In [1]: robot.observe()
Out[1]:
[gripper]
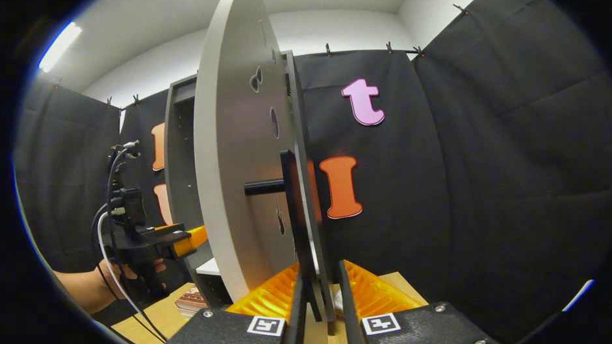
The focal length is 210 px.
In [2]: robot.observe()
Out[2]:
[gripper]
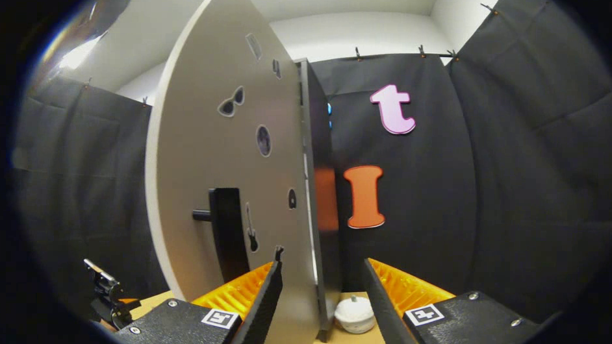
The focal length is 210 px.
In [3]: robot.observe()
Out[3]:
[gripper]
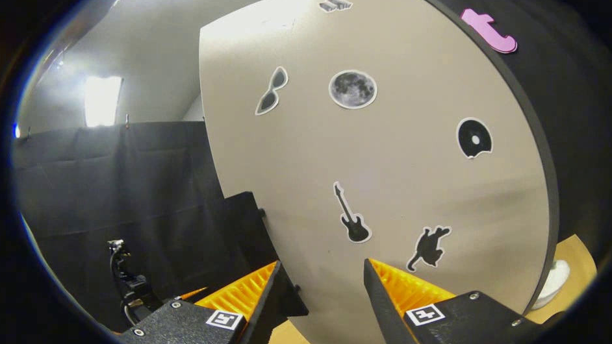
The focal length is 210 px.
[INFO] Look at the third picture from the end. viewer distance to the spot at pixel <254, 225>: 11.5 centimetres
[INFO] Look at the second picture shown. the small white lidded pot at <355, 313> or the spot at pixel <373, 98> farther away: the spot at pixel <373, 98>
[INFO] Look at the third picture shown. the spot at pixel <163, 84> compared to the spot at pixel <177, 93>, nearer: the spot at pixel <163, 84>
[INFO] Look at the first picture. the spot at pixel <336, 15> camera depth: 121.9 centimetres
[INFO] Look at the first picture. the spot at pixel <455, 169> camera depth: 60.5 centimetres
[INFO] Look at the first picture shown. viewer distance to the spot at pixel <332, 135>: 69.0 centimetres
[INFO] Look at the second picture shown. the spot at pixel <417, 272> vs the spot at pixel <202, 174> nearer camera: the spot at pixel <202, 174>
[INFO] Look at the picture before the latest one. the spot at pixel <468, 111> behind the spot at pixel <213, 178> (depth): 39.6 centimetres
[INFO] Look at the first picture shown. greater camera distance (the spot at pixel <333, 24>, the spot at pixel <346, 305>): the spot at pixel <333, 24>
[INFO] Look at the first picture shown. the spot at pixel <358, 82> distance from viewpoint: 68.6 centimetres
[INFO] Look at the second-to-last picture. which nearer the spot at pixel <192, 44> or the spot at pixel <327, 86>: the spot at pixel <192, 44>
